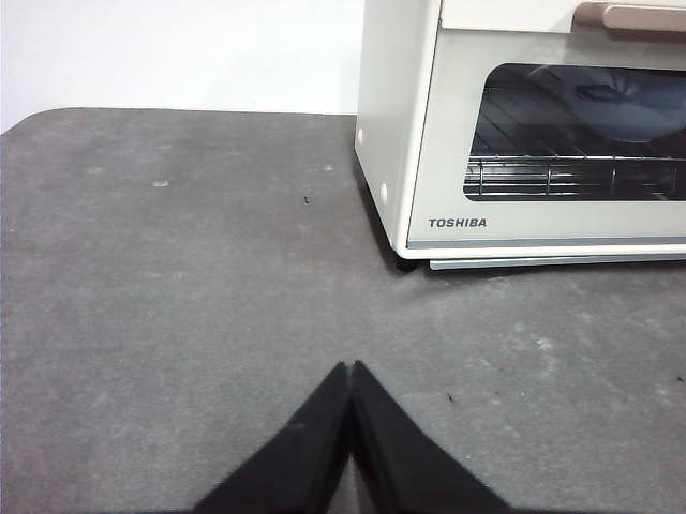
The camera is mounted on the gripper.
Where does the beige handle at (643, 16) lie vertically with respect to the gripper's line of approach, according to the wrist camera?
Up 9.9 centimeters

Give the lateral move that would center the gripper on the beige handle at (643, 16).
Right 14.5 centimeters

Estimate the camera's range to the beige handle at (643, 16).
Roughly 24.3 centimeters

